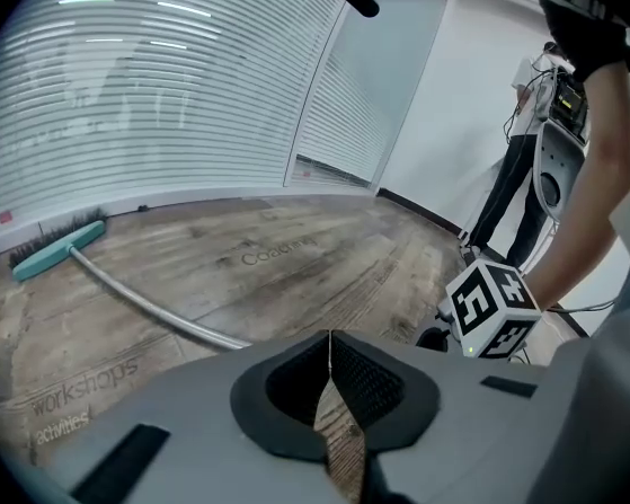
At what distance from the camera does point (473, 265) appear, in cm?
14.4 cm

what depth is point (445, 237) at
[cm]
107.4 cm

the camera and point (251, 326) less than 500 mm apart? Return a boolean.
True

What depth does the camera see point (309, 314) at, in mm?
270 mm

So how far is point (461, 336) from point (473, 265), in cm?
8.0 cm

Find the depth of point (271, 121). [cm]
53.0 cm

